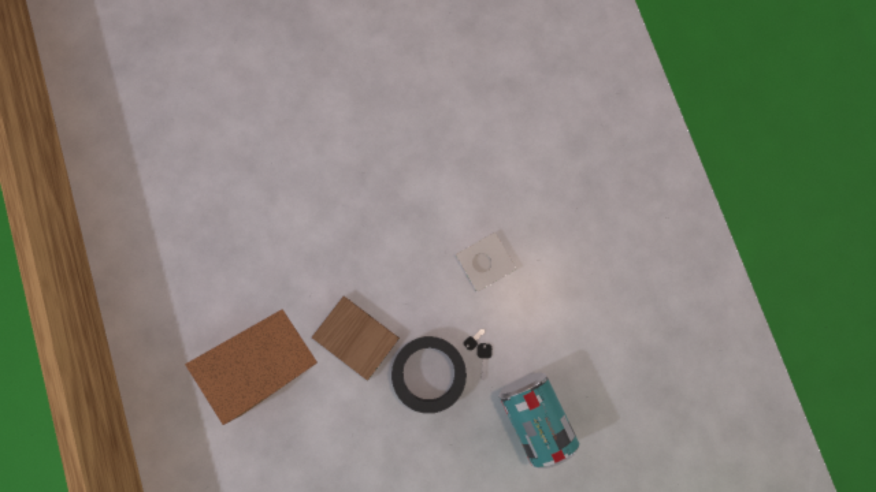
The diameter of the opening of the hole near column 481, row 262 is 0.03 m.
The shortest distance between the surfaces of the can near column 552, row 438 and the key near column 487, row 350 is 0.03 m.
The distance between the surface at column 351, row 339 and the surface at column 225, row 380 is 0.18 m.
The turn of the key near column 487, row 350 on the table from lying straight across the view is 86 degrees.
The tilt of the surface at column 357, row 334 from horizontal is 0 degrees.
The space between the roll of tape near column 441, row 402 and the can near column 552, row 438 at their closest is 0.05 m.
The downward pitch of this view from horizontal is 82 degrees.
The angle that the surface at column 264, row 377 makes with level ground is 28 degrees.
